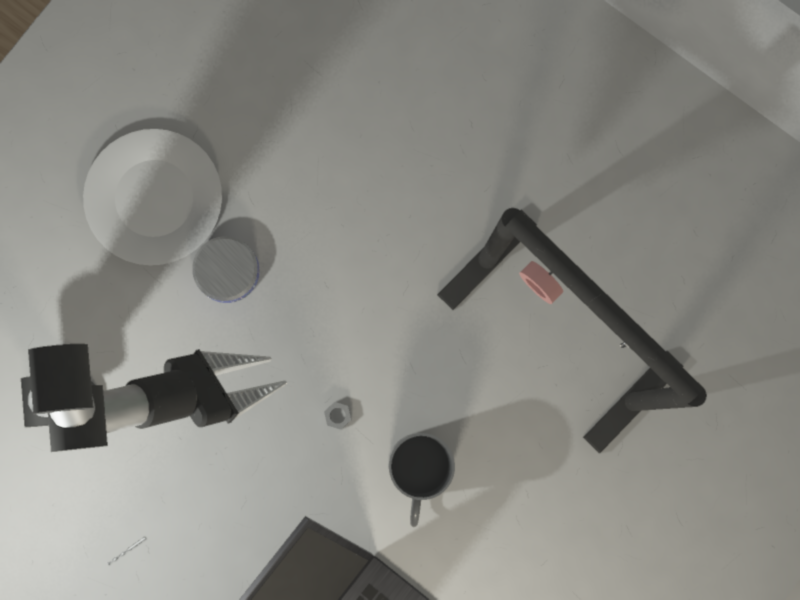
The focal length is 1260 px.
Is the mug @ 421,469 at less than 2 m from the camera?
yes
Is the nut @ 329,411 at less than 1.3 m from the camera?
no
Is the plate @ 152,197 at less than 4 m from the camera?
yes
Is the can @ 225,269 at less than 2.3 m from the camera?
yes
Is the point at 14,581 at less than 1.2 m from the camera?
no
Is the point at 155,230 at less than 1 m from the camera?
no
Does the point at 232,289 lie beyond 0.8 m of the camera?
yes
